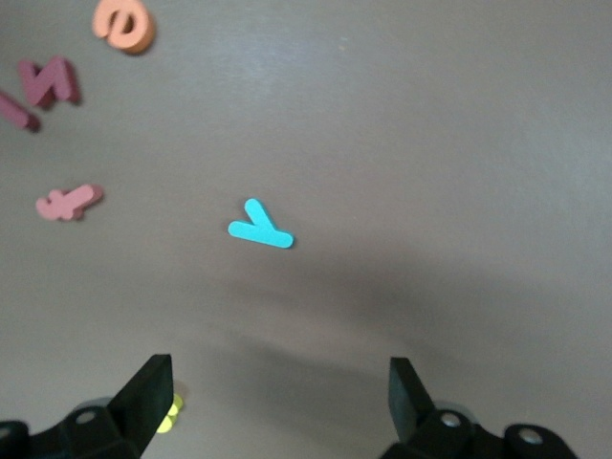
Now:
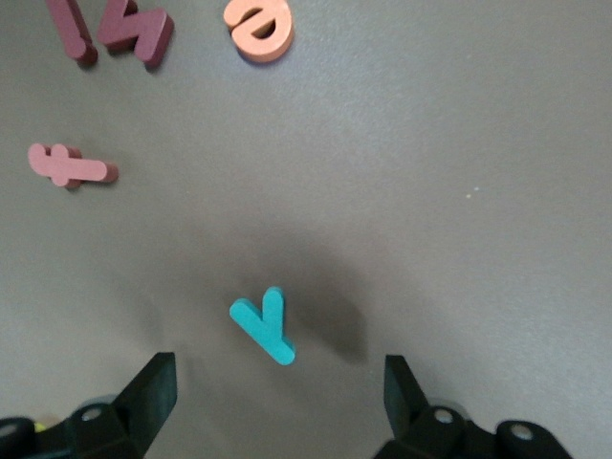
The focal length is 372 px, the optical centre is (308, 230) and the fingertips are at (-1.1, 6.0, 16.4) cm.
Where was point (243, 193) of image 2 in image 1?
[190, 148]
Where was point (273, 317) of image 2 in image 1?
[260, 218]
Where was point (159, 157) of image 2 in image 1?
[120, 159]
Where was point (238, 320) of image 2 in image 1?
[238, 236]
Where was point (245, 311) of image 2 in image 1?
[238, 225]
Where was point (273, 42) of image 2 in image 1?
[140, 28]
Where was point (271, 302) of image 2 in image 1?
[253, 208]
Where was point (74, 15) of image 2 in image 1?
[5, 98]
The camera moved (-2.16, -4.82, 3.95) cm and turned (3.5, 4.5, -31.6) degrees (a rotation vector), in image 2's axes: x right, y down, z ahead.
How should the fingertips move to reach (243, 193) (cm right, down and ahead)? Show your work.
In image 1: (190, 148)
Lens distortion: small
Corrected for the turn = (190, 148) rotated by (-3.5, -4.5, 31.6) degrees = (216, 111)
Disparity in y = 111 − 193 = -82 px
Pixels from centre = 111 − 230 = -119 px
Depth = (focal length × move down − pixels from centre × move ahead) ÷ disparity = (372 × (-4.82) − (-119) × 3.95) ÷ (-82) = (-1793.04 − (-470.05)) ÷ (-82) = -1322.99 ÷ (-82) = 16.1 cm
Right of the camera = (x − centre x) × depth ÷ focal length = (243 − 308) × 16.1 ÷ 372 = -2.8 cm
Down from the camera = (y − centre y) × depth ÷ focal length = (193 − 230) × 16.1 ÷ 372 = -1.6 cm
From the fingertips = (right, down, depth) − fingertips = (-2.8, -1.6, 16.1) − (-1.1, 6.0, 16.4) = (-1.7, -7.6, -0.3) cm
Between the fingers? no
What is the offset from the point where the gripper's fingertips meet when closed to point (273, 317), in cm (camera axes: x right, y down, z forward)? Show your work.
In image 1: (260, 218)
Lens distortion: small
Corrected for the turn = (260, 218) rotated by (-3.5, -4.5, 31.6) degrees = (239, 208)
Disparity in y = 208 − 317 = -109 px
Pixels from centre = 208 − 230 = -22 px
Depth = (focal length × move down − pixels from centre × move ahead) ÷ disparity = (372 × (-4.82) − (-22) × 3.95) ÷ (-109) = (-1793.04 − (-86.9)) ÷ (-109) = -1706.14 ÷ (-109) = 15.7 cm
Right of the camera = (x − centre x) × depth ÷ focal length = (273 − 308) × 15.7 ÷ 372 = -1.5 cm
Down from the camera = (y − centre y) × depth ÷ focal length = (317 − 230) × 15.7 ÷ 372 = 3.7 cm
From the fingertips = (right, down, depth) − fingertips = (-1.5, 3.7, 15.7) − (-1.1, 6.0, 16.4) = (-0.4, -2.3, -0.7) cm
Between the fingers? no
